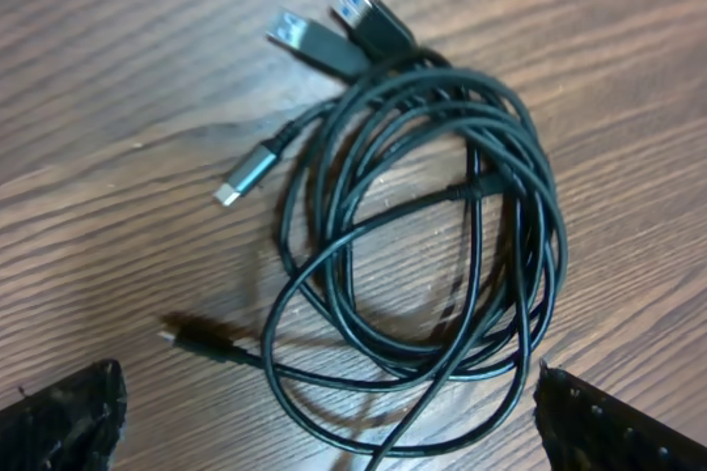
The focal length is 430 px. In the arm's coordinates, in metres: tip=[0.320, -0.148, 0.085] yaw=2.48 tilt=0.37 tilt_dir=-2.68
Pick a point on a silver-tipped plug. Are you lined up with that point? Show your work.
Silver-tipped plug: pixel (246, 173)
Where the gripper would land: (302, 294)
Error right in the picture ≈ -0.022 m
Error up in the picture ≈ 0.049 m
Picture right, in the arm's axes = (cos(yaw), sin(yaw)) = (cos(2.48), sin(2.48)) = (-0.789, 0.614)
Picture up, in the arm's axes = (-sin(yaw), cos(yaw)) = (-0.614, -0.789)
Move = error right × picture right + error up × picture up = -0.022 × (-0.789, 0.614) + 0.049 × (-0.614, -0.789) = (-0.013, -0.052) m
Target = tip + move = (0.320, -0.148) + (-0.013, -0.052) = (0.307, -0.200) m
Distance to move = √((-0.013)² + (-0.052)²) = 0.054 m
Lined up (within 0.02 m)? 0.054 ≥ 0.02, so no
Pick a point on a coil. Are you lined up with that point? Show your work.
Coil: pixel (549, 249)
Where the gripper would land: (302, 294)
Error right in the picture ≈ 0.108 m
Error up in the picture ≈ 0.018 m
Picture right, in the arm's axes = (cos(yaw), sin(yaw)) = (cos(2.48), sin(2.48)) = (-0.789, 0.614)
Picture up, in the arm's axes = (-sin(yaw), cos(yaw)) = (-0.614, -0.789)
Move = error right × picture right + error up × picture up = 0.108 × (-0.789, 0.614) + 0.018 × (-0.614, -0.789) = (-0.096, 0.052) m
Target = tip + move = (0.320, -0.148) + (-0.096, 0.052) = (0.224, -0.096) m
Distance to move = √((-0.096)² + 0.052²) = 0.109 m
Lined up (within 0.02 m)? 0.109 ≥ 0.02, so no
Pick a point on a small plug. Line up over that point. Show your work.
Small plug: pixel (194, 339)
Where the gripper would land: (302, 294)
Error right in the picture ≈ -0.044 m
Error up in the picture ≈ -0.019 m
Picture right, in the arm's axes = (cos(yaw), sin(yaw)) = (cos(2.48), sin(2.48)) = (-0.789, 0.614)
Picture up, in the arm's axes = (-sin(yaw), cos(yaw)) = (-0.614, -0.789)
Move = error right × picture right + error up × picture up = -0.044 × (-0.789, 0.614) + (-0.019) × (-0.614, -0.789) = (0.046, -0.012) m
Target = tip + move = (0.320, -0.148) + (0.046, -0.012) = (0.366, -0.160) m
Distance to move = √(0.046² + (-0.012)²) = 0.048 m
Lined up before the move (within 0.02 m)? 0.048 ≥ 0.02, so no
